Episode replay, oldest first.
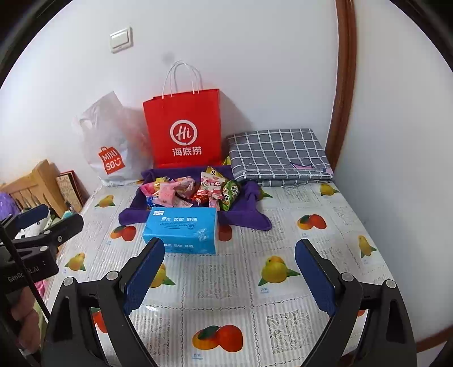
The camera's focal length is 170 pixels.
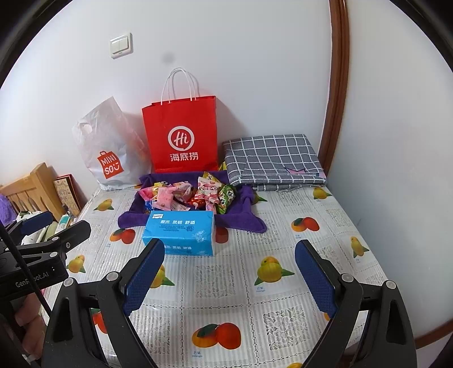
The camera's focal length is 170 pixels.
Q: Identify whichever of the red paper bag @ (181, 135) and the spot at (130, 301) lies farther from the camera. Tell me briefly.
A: The red paper bag @ (181, 135), by depth.
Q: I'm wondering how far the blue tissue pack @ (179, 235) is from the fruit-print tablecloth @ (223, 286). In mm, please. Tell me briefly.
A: Just about 133 millimetres.
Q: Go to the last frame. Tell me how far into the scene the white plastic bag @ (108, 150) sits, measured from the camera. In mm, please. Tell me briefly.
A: It's 449 millimetres away.
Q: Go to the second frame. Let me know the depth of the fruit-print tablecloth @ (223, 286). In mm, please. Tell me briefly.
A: The depth is 300 millimetres.
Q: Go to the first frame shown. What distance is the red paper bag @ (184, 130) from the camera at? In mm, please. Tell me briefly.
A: Roughly 482 millimetres.
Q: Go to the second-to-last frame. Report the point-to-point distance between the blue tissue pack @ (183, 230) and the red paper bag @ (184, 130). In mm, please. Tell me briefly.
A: 306 millimetres or so.
